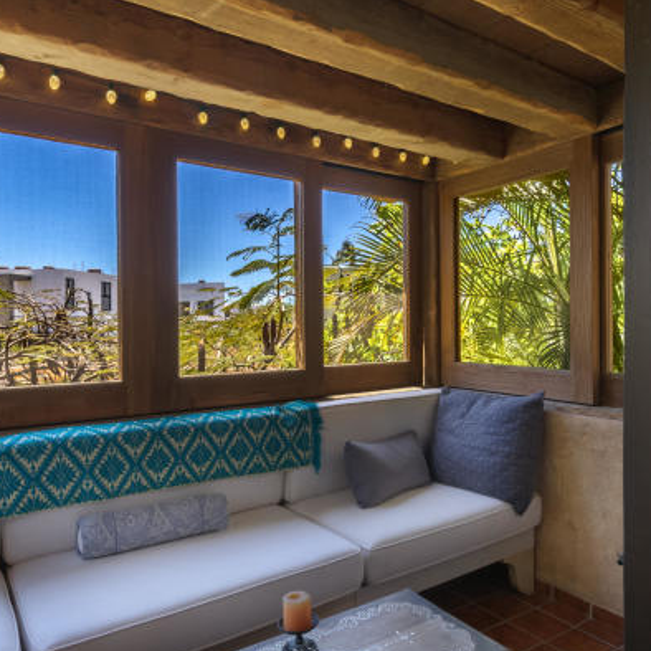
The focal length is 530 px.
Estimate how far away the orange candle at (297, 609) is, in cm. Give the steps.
Edge pixels: (297, 590), (297, 633)
Real size ≈ 10.8 cm
Apparent size = 633 − 590 = 43 px
Depth = focal length × real size ÷ apparent size = 530 × 10.8 ÷ 43 = 133.1 cm
